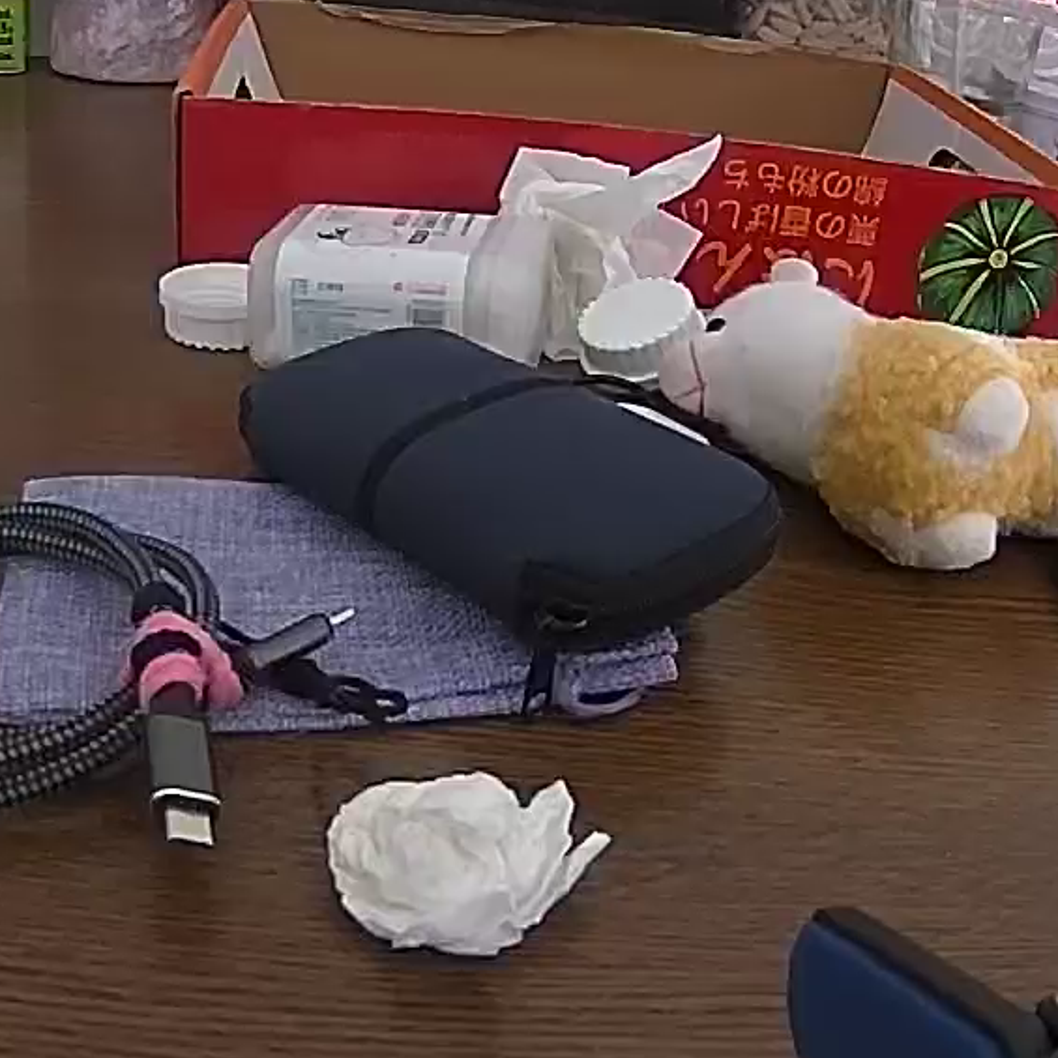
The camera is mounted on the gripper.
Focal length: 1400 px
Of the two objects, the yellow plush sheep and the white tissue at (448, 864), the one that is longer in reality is the yellow plush sheep.
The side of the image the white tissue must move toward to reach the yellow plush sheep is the right.
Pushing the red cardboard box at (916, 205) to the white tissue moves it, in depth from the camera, closer
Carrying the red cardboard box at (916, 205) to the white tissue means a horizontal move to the left in the frame.
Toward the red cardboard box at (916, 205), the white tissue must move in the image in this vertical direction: up.
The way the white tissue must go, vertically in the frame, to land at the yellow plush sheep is up.
